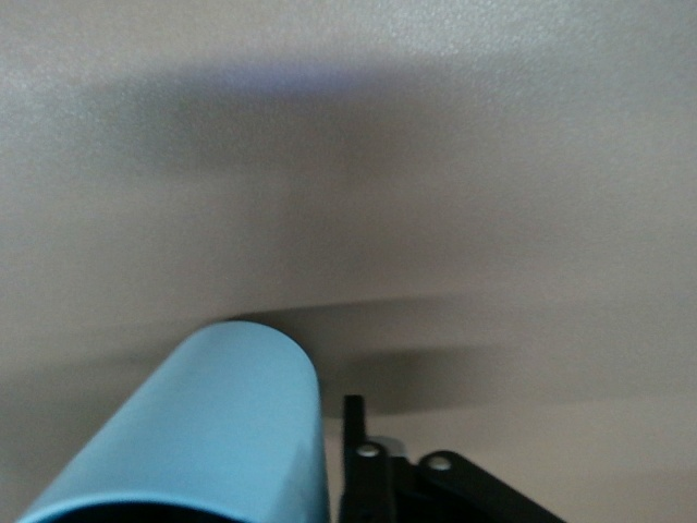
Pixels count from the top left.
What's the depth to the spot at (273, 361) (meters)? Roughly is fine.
0.14 m.
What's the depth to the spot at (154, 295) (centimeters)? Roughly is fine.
16 cm.
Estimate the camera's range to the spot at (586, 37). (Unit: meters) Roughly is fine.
0.11 m.
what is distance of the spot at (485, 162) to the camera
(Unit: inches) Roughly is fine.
5 in.
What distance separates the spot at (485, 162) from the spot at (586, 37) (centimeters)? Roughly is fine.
4 cm.
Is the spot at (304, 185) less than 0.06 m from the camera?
No.
